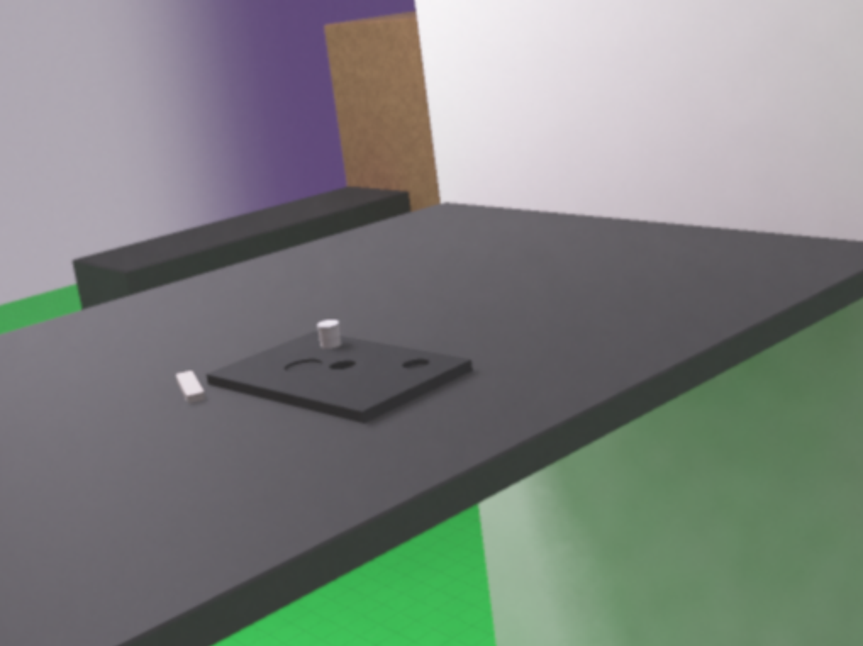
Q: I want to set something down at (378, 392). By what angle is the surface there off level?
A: ~1°
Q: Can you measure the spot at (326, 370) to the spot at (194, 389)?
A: ~12.1 cm
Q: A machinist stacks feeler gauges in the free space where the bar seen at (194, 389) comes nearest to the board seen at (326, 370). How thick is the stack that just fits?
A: ~0.9 cm
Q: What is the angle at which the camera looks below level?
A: ~17°
